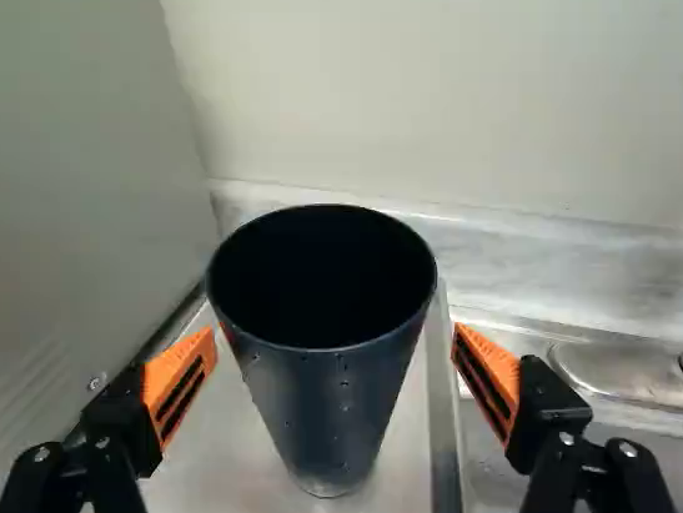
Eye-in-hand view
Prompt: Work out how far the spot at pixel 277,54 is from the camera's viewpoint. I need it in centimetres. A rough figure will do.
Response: Close to 28 cm.

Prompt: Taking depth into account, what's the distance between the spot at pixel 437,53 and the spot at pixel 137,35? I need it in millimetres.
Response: About 225 mm, straight-line.

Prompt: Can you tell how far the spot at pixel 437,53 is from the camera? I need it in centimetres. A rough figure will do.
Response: It's about 25 cm away.

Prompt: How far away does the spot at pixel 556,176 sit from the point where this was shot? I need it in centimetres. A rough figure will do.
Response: 29 cm.

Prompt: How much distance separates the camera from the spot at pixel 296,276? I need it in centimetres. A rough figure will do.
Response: Estimated at 16 cm.

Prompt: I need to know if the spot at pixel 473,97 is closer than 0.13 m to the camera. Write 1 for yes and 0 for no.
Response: 0

